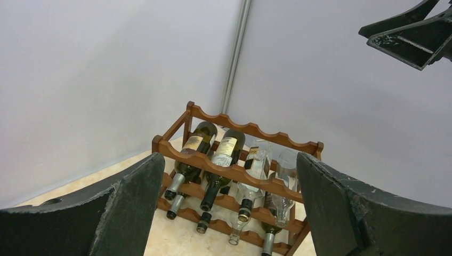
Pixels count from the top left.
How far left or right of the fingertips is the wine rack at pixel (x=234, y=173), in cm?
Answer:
Right: 1.1 cm.
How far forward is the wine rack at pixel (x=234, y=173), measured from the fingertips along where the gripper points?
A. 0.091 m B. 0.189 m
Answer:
B
